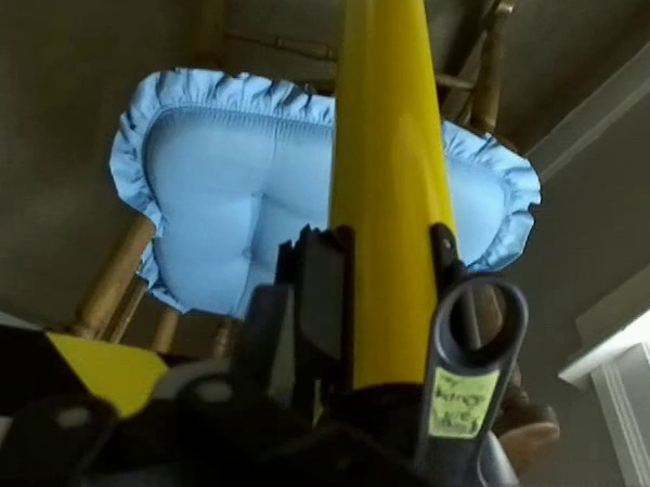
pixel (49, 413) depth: 0.108 m
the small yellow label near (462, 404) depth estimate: 0.220 m
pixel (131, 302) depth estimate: 1.022 m
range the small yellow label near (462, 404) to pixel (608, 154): 1.132 m
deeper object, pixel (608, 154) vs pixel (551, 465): pixel (608, 154)
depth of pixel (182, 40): 1.292 m
